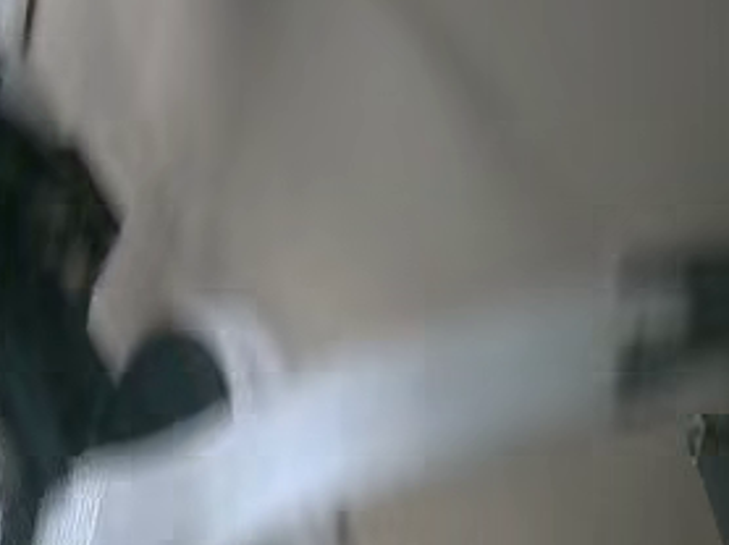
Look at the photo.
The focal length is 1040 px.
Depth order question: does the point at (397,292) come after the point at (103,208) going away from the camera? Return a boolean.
False
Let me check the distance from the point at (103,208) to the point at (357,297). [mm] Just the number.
78
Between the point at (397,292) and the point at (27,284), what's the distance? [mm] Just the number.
83
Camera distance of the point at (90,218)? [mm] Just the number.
223
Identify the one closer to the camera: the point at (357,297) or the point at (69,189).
point at (357,297)
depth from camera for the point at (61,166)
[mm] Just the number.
219
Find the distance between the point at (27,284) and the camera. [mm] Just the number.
206
